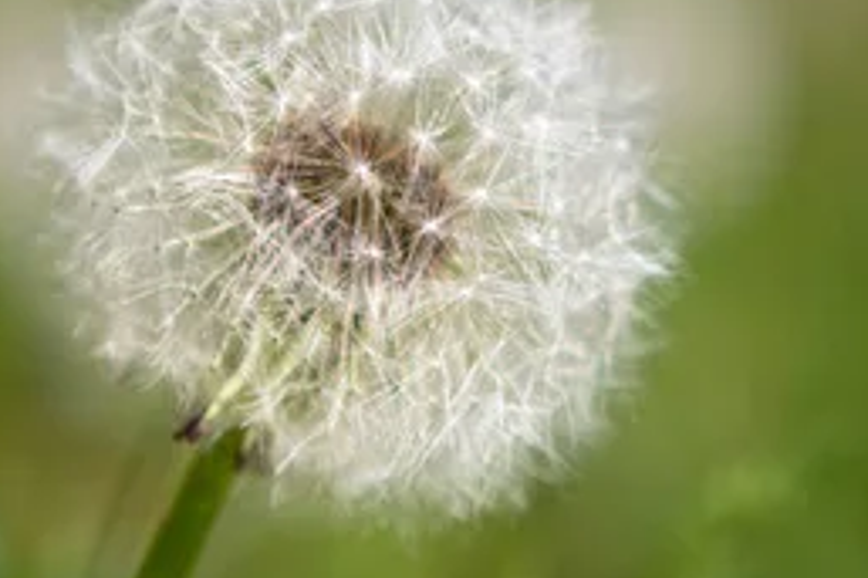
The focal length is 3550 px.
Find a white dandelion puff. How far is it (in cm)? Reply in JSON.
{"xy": [363, 204], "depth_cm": 24.7}
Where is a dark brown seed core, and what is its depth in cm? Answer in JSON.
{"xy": [356, 197], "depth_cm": 24.7}
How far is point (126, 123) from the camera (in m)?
0.256
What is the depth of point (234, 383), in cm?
23.8
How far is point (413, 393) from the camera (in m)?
0.245
